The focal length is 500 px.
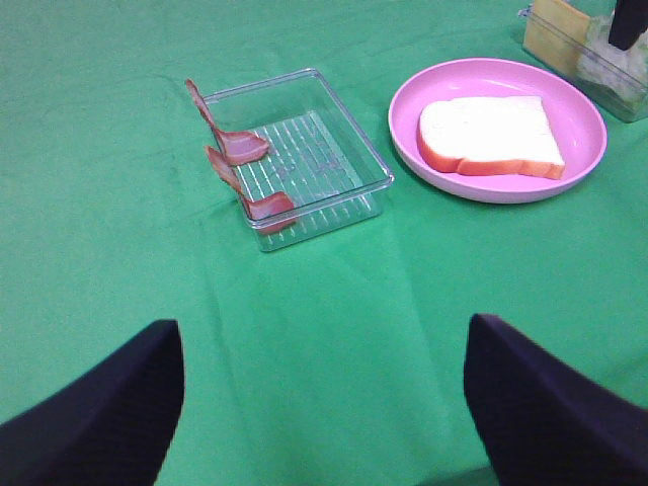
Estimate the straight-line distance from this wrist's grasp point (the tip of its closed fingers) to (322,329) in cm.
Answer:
27.8

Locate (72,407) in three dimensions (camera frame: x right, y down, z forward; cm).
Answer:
(-3.9, 2.9, 8.0)

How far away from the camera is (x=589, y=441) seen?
2.78 inches

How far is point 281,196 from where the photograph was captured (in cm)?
48.2

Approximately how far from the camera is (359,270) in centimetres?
42.8

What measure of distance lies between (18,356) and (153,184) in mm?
195

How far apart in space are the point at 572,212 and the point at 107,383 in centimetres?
46.3

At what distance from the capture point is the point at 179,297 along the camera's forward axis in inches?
16.43

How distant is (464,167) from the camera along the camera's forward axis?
483 mm

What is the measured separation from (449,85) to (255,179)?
249 millimetres

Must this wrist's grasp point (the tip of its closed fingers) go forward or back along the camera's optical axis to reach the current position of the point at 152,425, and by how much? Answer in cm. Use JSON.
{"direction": "back", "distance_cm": 2.0}

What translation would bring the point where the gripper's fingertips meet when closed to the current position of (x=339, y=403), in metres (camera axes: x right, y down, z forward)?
(0.013, 0.098, 0.234)

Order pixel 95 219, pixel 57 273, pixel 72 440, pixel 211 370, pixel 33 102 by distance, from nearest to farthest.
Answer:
pixel 72 440 → pixel 211 370 → pixel 57 273 → pixel 95 219 → pixel 33 102

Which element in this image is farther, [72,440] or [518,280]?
[518,280]

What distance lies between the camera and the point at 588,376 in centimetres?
36.4

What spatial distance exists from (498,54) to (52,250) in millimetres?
554

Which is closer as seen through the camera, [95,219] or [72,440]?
[72,440]

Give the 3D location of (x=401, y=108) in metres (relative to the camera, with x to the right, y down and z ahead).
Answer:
(0.086, -0.121, 0.539)

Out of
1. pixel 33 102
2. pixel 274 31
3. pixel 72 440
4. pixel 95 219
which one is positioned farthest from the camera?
pixel 274 31

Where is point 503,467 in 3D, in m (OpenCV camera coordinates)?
(0.036, 0.050, 0.101)

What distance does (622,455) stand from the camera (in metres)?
0.064

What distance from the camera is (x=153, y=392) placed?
0.101 metres

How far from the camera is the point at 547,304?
402mm

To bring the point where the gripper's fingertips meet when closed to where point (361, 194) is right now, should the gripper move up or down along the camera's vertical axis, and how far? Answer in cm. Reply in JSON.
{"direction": "up", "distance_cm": 5.4}

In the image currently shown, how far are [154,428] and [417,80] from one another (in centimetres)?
51.5

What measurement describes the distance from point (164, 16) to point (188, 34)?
71 millimetres

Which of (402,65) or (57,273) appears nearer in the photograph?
(57,273)
